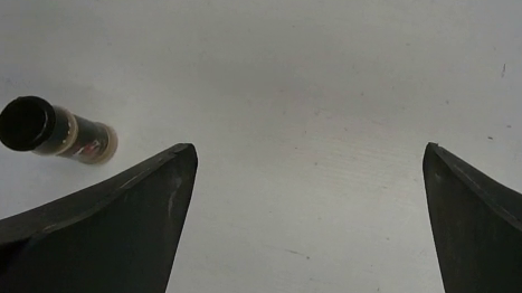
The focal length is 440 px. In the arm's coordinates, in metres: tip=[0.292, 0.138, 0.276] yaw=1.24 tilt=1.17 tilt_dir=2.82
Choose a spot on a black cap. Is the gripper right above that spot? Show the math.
Black cap: pixel (27, 121)
Going straight down, the gripper lands at: (326, 205)
Error right in the picture ≈ -0.212 m
Error up in the picture ≈ 0.048 m
Picture right, in the arm's axes = (cos(yaw), sin(yaw)) = (cos(1.24), sin(1.24)) = (0.325, 0.946)
Picture up, in the arm's axes = (-sin(yaw), cos(yaw)) = (-0.946, 0.325)
Move = error right * picture right + error up * picture up = -0.212 * (0.325, 0.946) + 0.048 * (-0.946, 0.325) = (-0.114, -0.185) m
Goal = tip + move = (0.292, 0.138) + (-0.114, -0.185) = (0.178, -0.047) m
Length of the move = sqrt((-0.114)^2 + (-0.185)^2) = 0.217 m
Lined up (within 0.02 m)? 0.217 >= 0.02, so no
